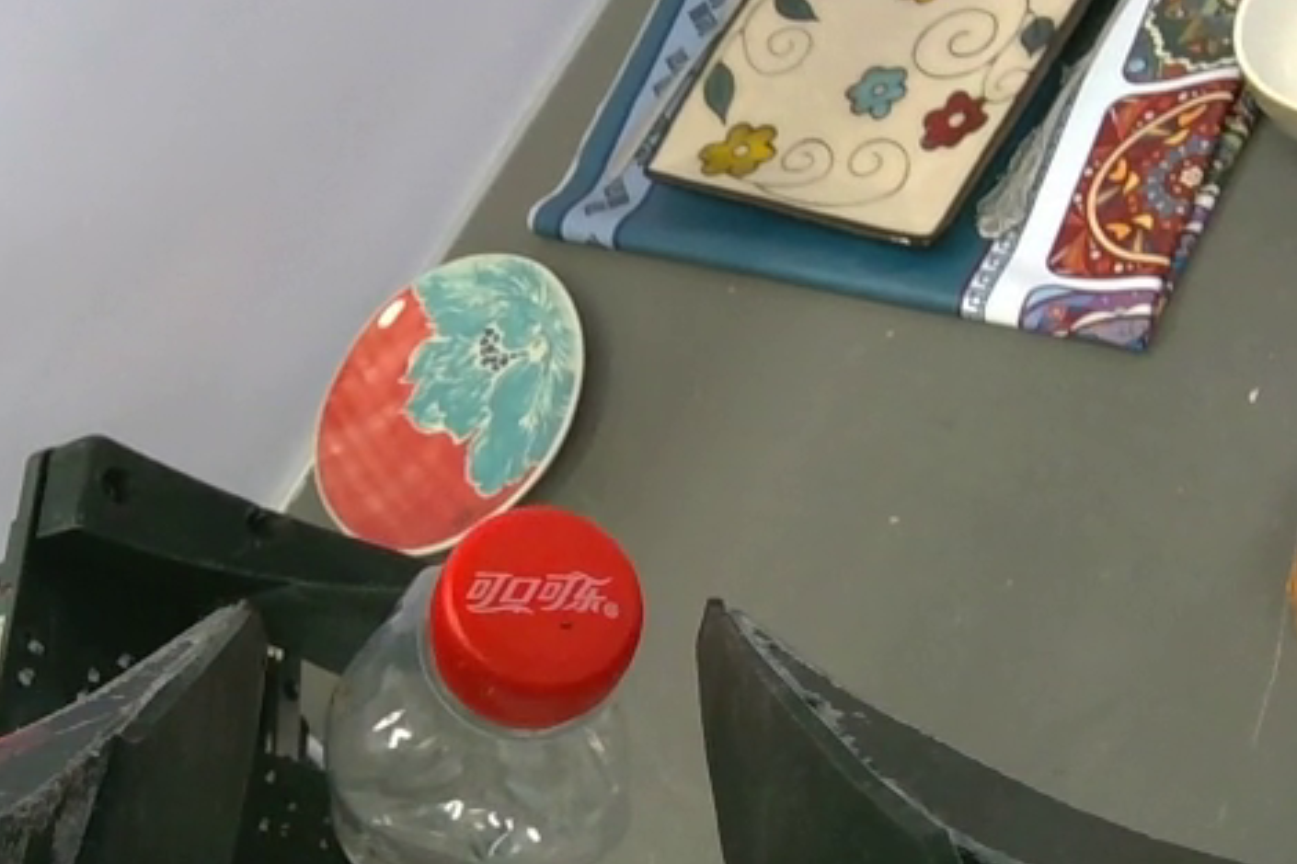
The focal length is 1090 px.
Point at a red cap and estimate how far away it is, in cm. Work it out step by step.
Pixel: (536, 616)
Edge pixels: (536, 509), (536, 727)
Span in pixels = 727 - 509 = 218 px
Real span ≈ 3.1 cm
Distance from the camera = focal length · real span / span in pixels = 1090 · 3.1 / 218 = 15.5 cm
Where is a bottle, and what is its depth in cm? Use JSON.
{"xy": [462, 741], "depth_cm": 18.2}
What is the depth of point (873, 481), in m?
0.550
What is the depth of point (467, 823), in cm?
19.3
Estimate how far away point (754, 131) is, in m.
0.667
